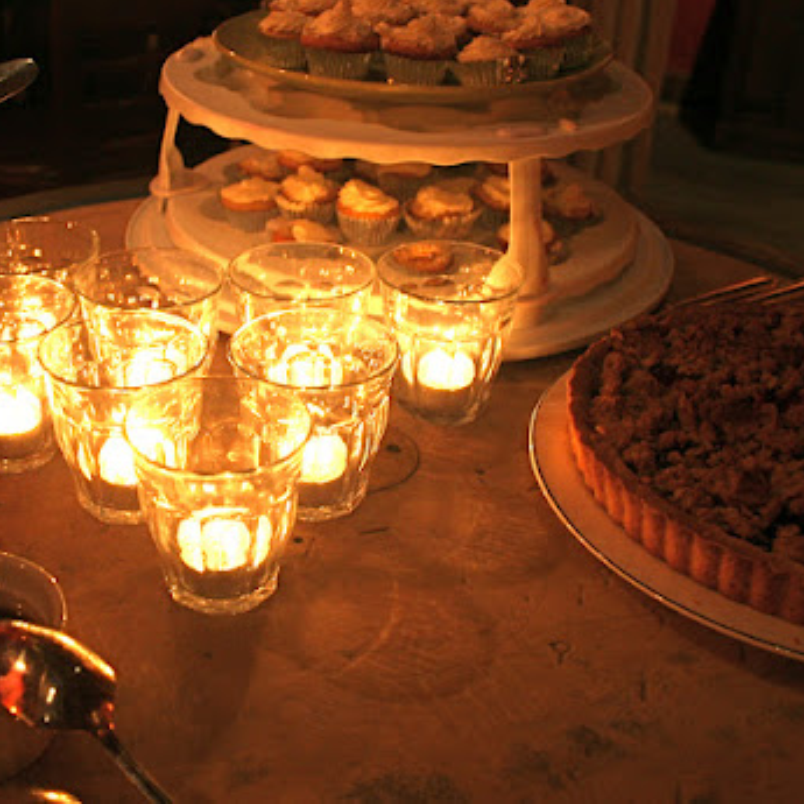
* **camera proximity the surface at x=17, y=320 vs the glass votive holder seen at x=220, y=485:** The glass votive holder seen at x=220, y=485.
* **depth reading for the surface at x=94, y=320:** 78 cm.
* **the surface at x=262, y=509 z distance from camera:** 66 cm.
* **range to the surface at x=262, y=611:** 68 cm.
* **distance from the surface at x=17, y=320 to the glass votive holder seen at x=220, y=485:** 20 cm.
